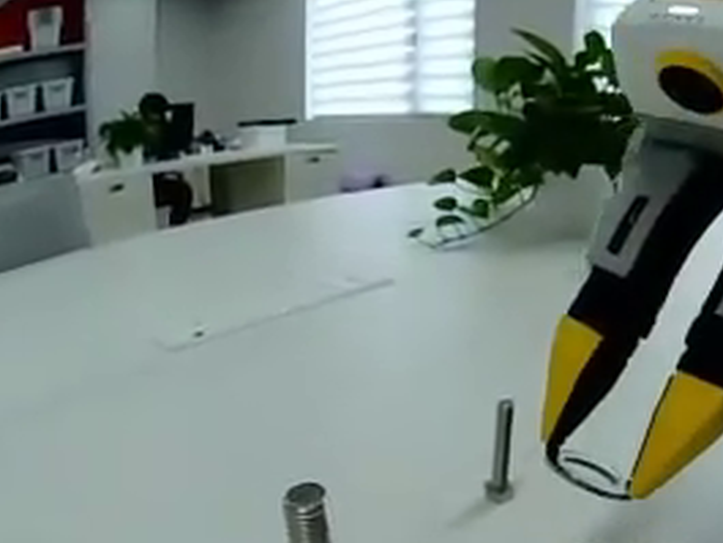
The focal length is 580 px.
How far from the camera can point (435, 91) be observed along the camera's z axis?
11.996ft

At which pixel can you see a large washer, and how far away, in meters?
(609, 470), 0.322 meters

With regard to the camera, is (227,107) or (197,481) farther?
(227,107)

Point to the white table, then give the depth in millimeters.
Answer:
[69,443], 379 millimeters

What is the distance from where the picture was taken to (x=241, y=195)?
3629 millimetres

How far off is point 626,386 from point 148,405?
39.0 cm

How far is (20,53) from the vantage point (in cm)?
437.6

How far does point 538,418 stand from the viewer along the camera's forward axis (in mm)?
388

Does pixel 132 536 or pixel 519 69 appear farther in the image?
pixel 519 69

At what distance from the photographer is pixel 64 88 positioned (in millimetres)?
4784

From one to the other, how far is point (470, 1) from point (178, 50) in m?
3.355

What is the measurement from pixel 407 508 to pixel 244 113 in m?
5.449

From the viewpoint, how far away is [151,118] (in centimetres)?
328.9

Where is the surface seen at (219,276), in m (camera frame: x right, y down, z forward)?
(-0.194, 0.004, 0.777)

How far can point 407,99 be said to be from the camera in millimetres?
3842

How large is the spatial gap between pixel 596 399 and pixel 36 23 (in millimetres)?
5853

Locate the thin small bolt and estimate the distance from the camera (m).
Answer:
(500, 448), 0.297 m

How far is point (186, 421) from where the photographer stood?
1.331ft

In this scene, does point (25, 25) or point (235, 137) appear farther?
point (25, 25)

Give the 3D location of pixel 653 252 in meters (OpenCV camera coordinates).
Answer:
(0.109, -0.010, 0.199)
